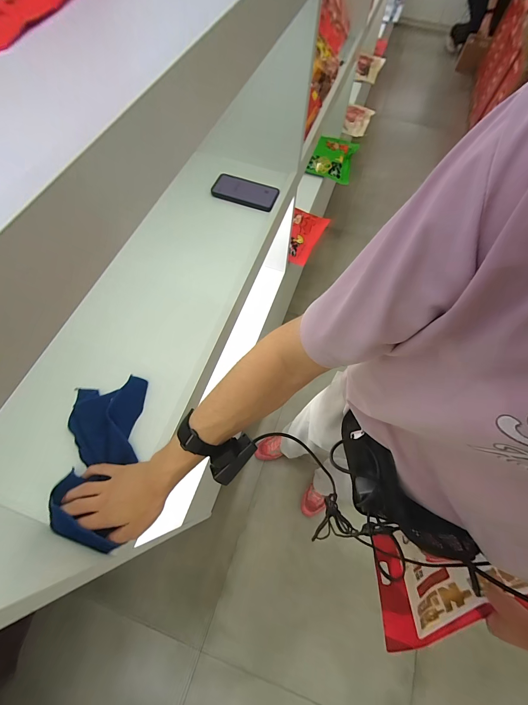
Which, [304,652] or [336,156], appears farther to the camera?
[336,156]

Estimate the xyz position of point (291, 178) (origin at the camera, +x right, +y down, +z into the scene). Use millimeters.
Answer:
(74, -460, 771)

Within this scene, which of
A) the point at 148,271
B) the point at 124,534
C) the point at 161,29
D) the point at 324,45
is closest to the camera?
the point at 124,534

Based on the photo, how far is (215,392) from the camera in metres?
0.356

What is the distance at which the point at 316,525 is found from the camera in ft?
4.072

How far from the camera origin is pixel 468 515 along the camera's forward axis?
1.089ft

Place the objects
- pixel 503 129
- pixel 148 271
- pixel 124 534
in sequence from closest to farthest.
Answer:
pixel 503 129
pixel 124 534
pixel 148 271

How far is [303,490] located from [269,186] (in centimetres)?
117.8

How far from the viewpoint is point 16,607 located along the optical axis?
9.72 inches

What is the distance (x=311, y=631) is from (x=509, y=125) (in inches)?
59.99

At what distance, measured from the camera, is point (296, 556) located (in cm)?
119.9

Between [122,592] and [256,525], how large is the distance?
1.815 feet

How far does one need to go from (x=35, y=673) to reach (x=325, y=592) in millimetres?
1055

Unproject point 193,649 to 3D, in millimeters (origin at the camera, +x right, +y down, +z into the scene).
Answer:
(-263, 1114, 1075)

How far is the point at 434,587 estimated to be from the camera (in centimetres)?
61.6

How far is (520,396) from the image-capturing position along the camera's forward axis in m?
0.186

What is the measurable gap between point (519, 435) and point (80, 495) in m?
0.519

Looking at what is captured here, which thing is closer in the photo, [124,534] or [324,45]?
[124,534]

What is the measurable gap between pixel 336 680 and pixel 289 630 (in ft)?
0.730

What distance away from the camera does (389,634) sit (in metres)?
0.575

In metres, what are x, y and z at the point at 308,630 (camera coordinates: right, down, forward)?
(0.174, 1.071, 1.100)

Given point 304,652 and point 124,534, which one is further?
point 304,652

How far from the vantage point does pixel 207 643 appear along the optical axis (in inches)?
42.58
